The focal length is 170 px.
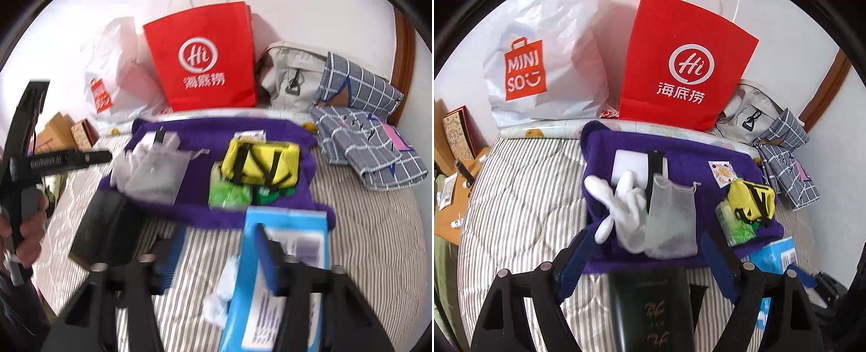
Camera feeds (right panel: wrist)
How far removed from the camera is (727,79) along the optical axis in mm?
249

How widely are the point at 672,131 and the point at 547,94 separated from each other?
0.748 feet

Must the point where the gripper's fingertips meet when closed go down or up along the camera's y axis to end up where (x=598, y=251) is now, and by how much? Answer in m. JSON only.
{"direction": "down", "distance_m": 0.035}

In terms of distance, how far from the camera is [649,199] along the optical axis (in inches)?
8.27

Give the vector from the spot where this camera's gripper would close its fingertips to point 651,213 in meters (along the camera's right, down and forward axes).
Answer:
(0.005, -0.003, 0.076)

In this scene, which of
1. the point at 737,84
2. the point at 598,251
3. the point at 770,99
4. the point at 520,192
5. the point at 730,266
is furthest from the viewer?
the point at 770,99

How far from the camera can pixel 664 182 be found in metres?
0.23

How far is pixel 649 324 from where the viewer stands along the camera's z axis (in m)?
0.11

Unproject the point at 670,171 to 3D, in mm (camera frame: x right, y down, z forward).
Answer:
(40, -28, 283)

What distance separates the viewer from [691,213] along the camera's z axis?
23.8cm

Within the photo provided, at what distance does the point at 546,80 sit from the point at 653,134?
0.20 meters

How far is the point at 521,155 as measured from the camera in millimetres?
233

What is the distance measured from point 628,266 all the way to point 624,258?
0.83 inches

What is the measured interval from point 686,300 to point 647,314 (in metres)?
0.04

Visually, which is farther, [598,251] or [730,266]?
[598,251]

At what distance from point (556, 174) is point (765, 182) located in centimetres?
45.1

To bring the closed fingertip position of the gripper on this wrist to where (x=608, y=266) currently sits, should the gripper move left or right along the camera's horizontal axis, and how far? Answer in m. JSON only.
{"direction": "left", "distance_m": 0.040}

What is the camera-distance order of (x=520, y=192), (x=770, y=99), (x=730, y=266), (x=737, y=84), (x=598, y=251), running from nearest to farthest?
1. (x=730, y=266)
2. (x=598, y=251)
3. (x=520, y=192)
4. (x=737, y=84)
5. (x=770, y=99)

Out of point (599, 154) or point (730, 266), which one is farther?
point (599, 154)

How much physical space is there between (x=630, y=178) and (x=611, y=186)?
0.03 meters

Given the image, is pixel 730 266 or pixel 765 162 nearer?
pixel 730 266

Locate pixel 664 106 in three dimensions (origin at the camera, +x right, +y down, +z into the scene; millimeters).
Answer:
(35, -166, 308)

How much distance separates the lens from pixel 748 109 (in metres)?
0.32

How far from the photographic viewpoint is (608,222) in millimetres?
172

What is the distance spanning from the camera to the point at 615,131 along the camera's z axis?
0.850 feet

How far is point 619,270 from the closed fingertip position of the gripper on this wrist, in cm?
4.8

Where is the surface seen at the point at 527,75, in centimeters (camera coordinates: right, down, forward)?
(-17.9, -16.8, 15.5)
